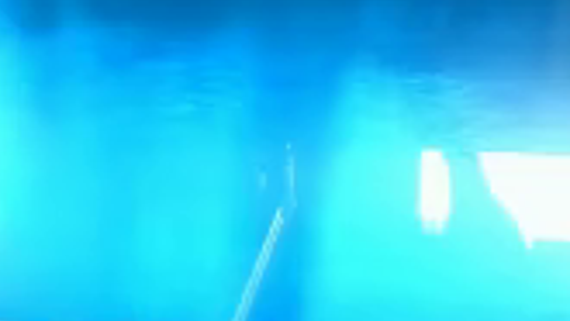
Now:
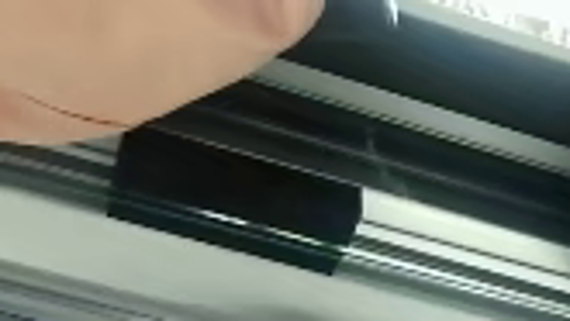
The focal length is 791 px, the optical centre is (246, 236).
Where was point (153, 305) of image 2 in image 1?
out of view
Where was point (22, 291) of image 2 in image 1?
out of view
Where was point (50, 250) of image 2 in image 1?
out of view
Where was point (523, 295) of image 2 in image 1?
out of view
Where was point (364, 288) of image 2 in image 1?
out of view
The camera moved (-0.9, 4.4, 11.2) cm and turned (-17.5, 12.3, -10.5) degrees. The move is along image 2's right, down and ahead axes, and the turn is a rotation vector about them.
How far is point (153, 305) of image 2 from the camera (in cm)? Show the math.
Match in image 1: out of view, so can't triangulate
Depth by eye ≈ 37.7 cm
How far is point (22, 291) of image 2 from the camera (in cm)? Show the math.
Match in image 1: out of view, so can't triangulate
Depth by eye ≈ 37.3 cm
